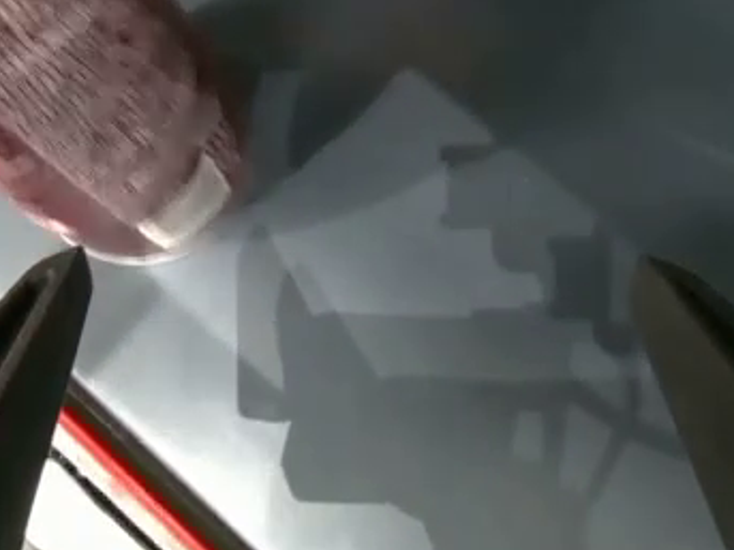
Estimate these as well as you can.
Q: whether the spot at pixel [561, 394] is farther from the viewer than the spot at pixel [123, 540]
Yes or no?
A: no
Q: Checking: how far is the spot at pixel [570, 388] from my camera right now, in cm? Don't use digits.
A: twenty-two centimetres
Q: Depth reading at the spot at pixel [559, 71], in cm? Don't use digits.
A: twenty-four centimetres
Q: What's the distance from my viewpoint to the spot at pixel [465, 390], in cm? Don't use digits.
A: twenty-two centimetres
